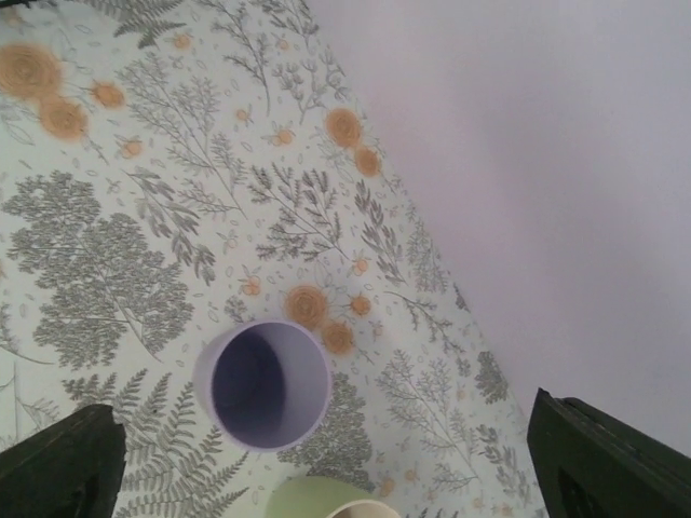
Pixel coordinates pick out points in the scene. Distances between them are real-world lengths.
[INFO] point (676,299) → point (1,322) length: 46 centimeters.
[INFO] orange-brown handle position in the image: Not found.
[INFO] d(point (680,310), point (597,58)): 18 centimeters.
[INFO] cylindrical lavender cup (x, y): (261,384)
